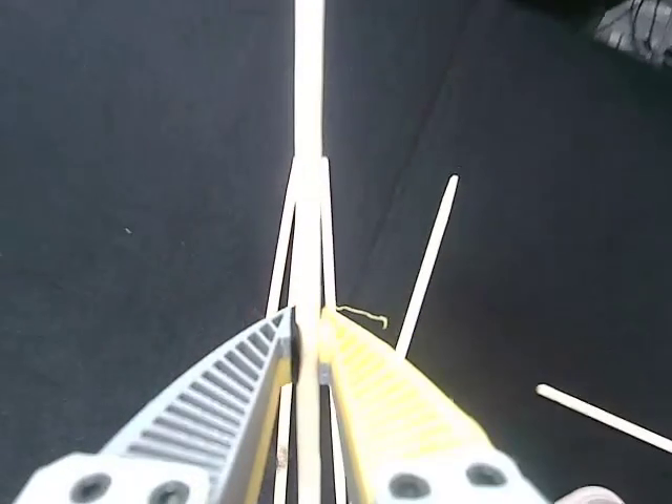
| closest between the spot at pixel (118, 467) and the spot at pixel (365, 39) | the spot at pixel (118, 467) |
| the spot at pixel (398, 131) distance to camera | 277 millimeters |
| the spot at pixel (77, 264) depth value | 255 millimeters |
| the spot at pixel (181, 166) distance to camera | 266 millimeters |
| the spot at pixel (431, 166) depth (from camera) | 276 millimeters |
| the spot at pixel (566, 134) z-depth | 284 millimeters |
